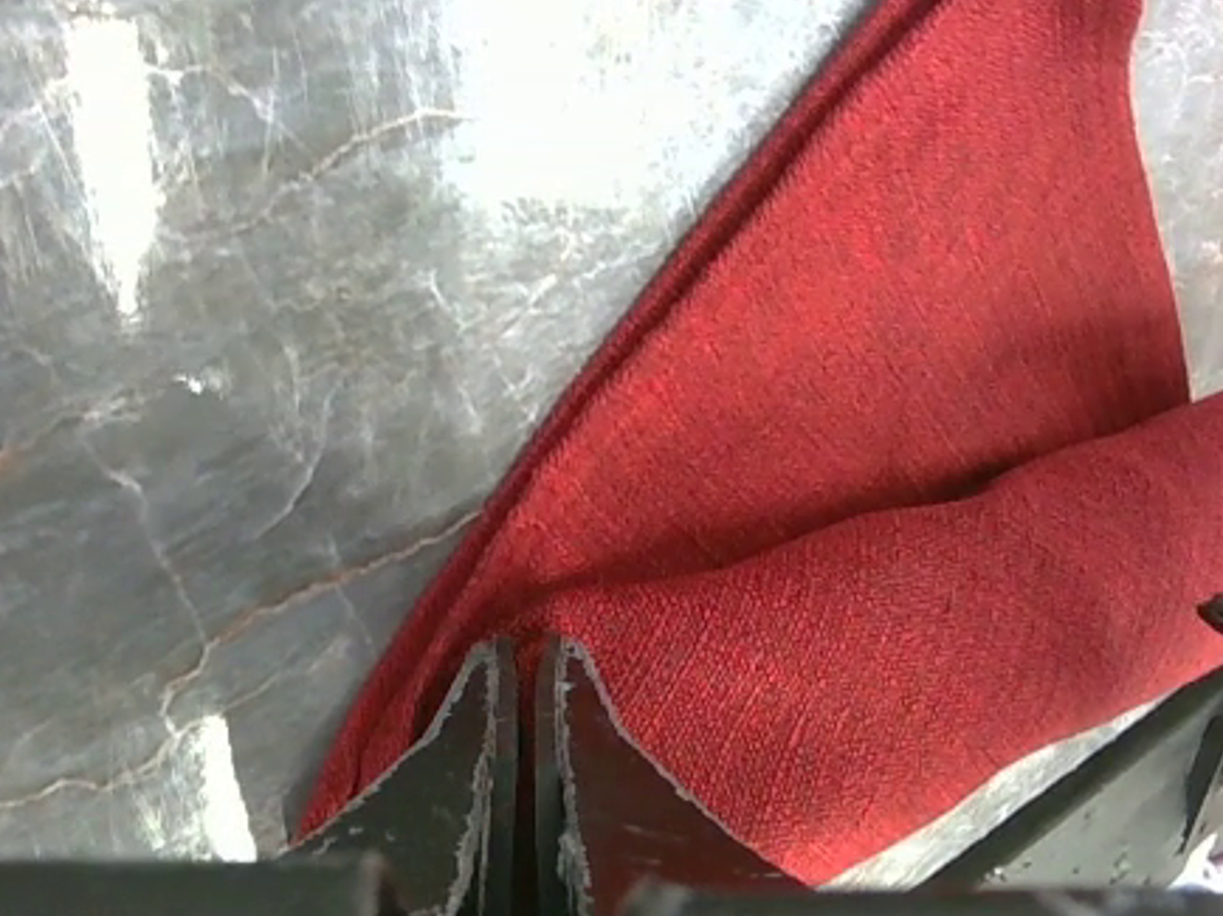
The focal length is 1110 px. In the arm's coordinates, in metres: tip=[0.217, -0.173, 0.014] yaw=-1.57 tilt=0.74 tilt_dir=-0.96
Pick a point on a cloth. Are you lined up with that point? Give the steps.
Cloth: at (886, 508)
Spot straight below the gripper: (487, 633)
Offset right in the picture ≈ 0.084 m
Offset up in the picture ≈ -0.004 m
Picture right, in the arm's axes = (cos(yaw), sin(yaw)) = (cos(-1.57), sin(-1.57)) = (0.001, -1.000)
Picture up, in the arm's axes = (-sin(yaw), cos(yaw)) = (1.000, 0.001)
Move = offset right × picture right + offset up × picture up = 0.084 × (0.001, -1.000) + (-0.004) × (1.000, 0.001) = (-0.004, -0.084) m
Target = tip + move = (0.217, -0.173) + (-0.004, -0.084) = (0.213, -0.257) m
Distance to move = √((-0.004)² + (-0.084)²) = 0.084 m
Lined up (within 0.02 m)? 0.084 ≥ 0.02, so no
